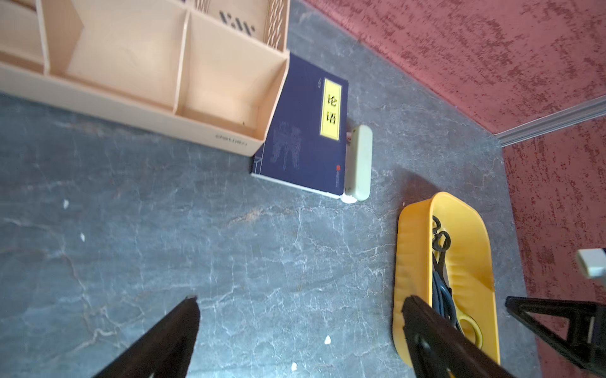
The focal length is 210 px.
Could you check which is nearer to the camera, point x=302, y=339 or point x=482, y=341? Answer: point x=302, y=339
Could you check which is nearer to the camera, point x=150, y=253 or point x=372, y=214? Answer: point x=150, y=253
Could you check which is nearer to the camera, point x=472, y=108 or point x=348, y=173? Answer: point x=348, y=173
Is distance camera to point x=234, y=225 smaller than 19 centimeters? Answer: Nope
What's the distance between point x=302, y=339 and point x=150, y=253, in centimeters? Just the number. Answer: 18.3
